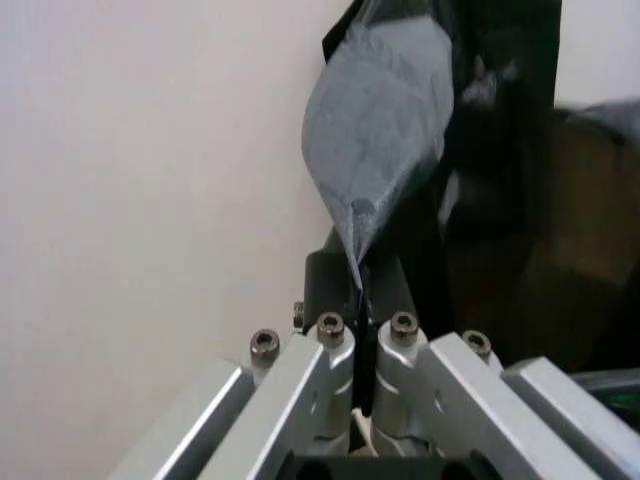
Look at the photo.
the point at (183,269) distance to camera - 40.6 cm
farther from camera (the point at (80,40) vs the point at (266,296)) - the point at (266,296)
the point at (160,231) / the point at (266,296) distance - 14.5 cm
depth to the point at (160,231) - 39.0 cm
